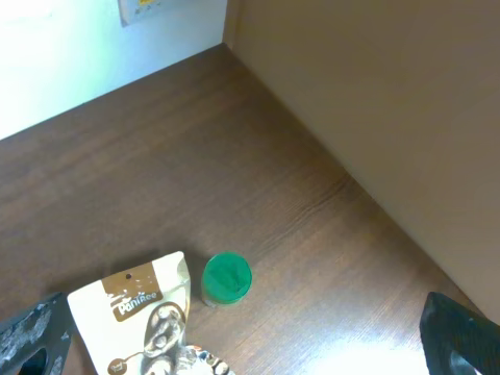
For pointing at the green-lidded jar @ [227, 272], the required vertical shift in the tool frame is down.
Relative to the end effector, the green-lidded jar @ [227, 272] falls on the left.
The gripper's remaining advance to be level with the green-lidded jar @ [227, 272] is 0.292 metres.
